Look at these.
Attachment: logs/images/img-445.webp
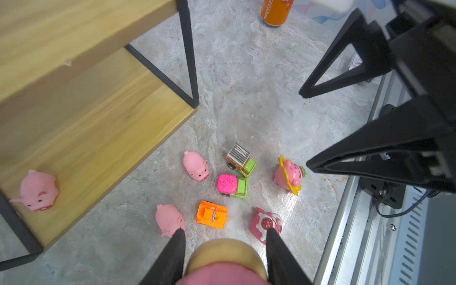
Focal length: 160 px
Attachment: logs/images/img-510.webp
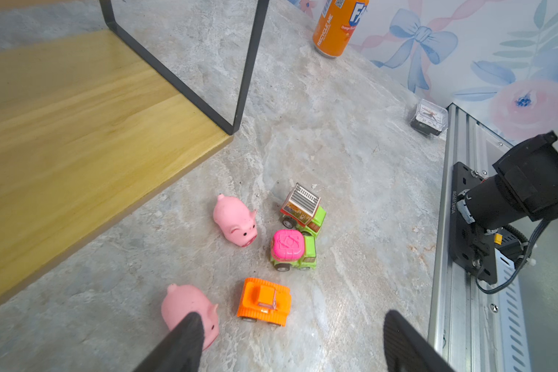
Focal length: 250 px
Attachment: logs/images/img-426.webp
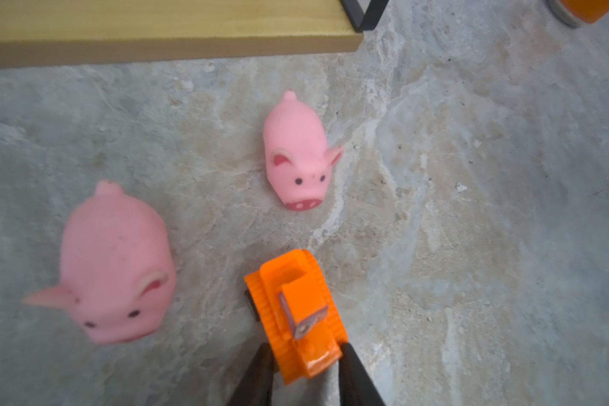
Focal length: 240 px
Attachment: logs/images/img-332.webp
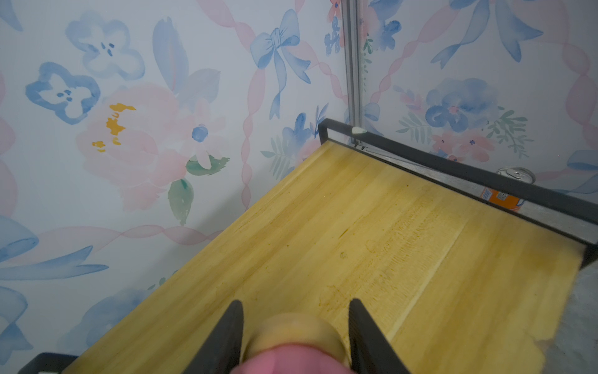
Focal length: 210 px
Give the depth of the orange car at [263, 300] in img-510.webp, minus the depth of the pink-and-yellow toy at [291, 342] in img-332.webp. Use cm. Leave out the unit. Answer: 11.2
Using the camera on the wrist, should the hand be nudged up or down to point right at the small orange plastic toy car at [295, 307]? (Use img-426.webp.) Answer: up
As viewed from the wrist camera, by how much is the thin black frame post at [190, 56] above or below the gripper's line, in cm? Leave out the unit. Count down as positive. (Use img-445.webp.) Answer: -9.2
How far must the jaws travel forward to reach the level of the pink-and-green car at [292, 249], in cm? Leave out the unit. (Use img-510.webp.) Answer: 11.0
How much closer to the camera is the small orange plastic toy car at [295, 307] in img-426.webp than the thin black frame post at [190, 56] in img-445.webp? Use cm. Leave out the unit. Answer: 11.6
